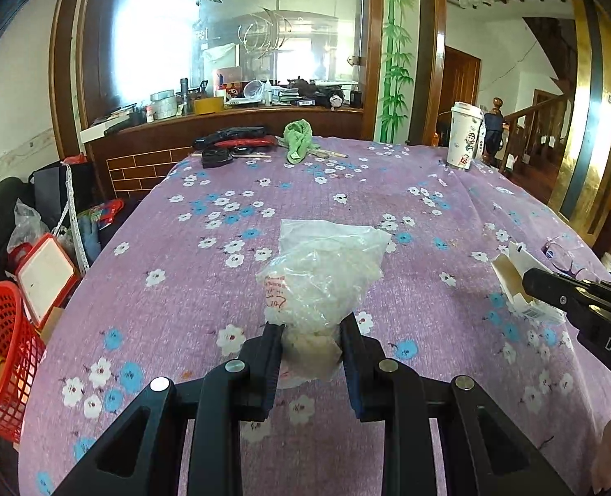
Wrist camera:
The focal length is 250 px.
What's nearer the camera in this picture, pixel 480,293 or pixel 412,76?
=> Pixel 480,293 is closer to the camera.
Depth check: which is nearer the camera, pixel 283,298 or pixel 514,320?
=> Pixel 283,298 is closer to the camera.
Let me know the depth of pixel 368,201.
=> Its depth is about 37 centimeters.
